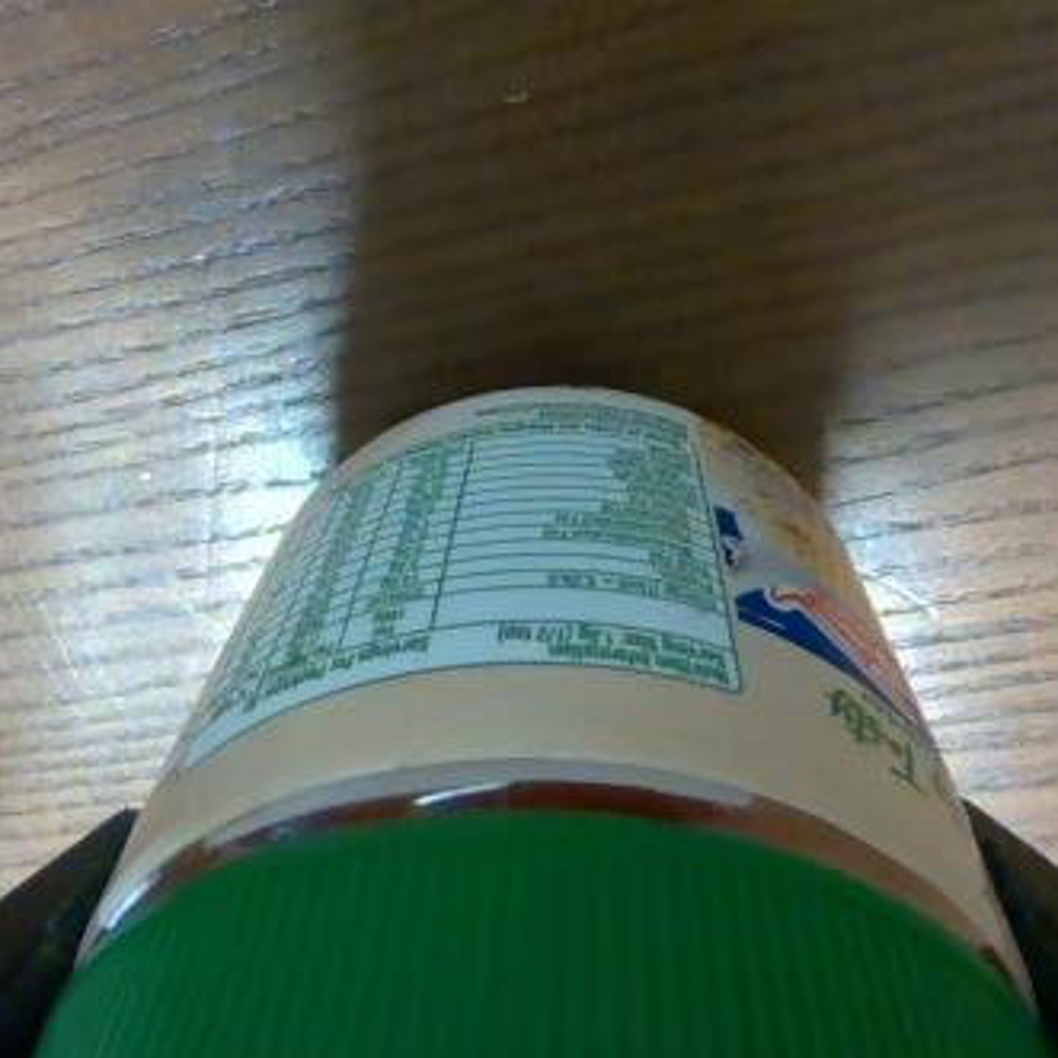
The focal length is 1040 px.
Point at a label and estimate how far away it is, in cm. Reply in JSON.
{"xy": [557, 592], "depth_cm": 7.7}
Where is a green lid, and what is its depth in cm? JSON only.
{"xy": [481, 954], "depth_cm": 5.5}
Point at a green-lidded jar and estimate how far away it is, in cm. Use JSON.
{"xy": [551, 855], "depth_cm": 5.9}
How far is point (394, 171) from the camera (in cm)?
11.1
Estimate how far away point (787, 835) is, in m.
0.063
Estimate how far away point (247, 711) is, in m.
0.078
